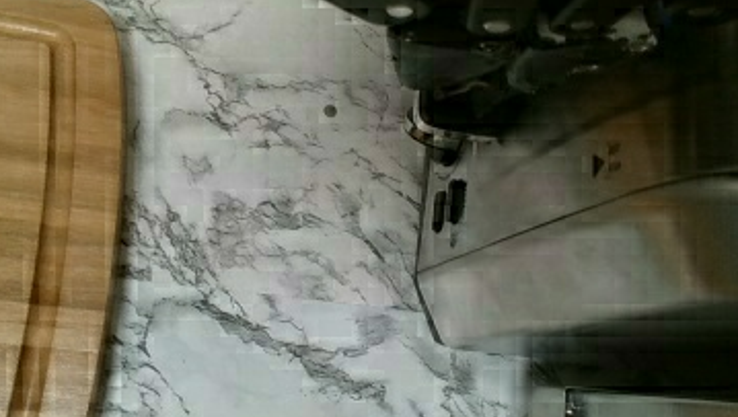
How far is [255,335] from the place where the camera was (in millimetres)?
257

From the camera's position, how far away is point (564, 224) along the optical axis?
15.9cm

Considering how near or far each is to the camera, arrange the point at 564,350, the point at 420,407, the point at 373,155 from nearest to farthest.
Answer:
the point at 564,350, the point at 420,407, the point at 373,155

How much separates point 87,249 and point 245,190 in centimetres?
6.8

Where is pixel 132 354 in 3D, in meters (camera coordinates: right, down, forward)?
(-0.091, 0.056, 0.243)

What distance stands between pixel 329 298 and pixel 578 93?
0.471 feet

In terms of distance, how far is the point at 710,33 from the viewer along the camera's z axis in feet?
0.434

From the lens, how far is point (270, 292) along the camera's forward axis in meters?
0.262

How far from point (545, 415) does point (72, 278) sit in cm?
17.8

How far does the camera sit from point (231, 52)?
28.2 cm

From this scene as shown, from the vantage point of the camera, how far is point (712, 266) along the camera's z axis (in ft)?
0.424

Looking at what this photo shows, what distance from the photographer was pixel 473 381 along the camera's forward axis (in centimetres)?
27.5

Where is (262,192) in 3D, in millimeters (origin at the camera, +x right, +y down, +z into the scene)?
(-46, -7, 271)

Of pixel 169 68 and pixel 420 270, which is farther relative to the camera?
pixel 169 68

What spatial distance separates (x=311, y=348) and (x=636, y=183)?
0.527 ft

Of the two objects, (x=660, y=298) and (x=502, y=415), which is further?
(x=502, y=415)

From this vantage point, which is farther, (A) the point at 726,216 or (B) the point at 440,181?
(B) the point at 440,181

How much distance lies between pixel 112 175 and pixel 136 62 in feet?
0.193

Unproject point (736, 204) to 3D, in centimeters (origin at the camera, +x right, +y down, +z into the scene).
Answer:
(7.1, -0.1, 12.5)

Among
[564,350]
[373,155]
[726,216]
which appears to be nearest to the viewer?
[726,216]

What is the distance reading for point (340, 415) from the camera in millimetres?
257

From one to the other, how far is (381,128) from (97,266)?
0.443ft

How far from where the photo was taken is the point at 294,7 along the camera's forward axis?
0.967 feet
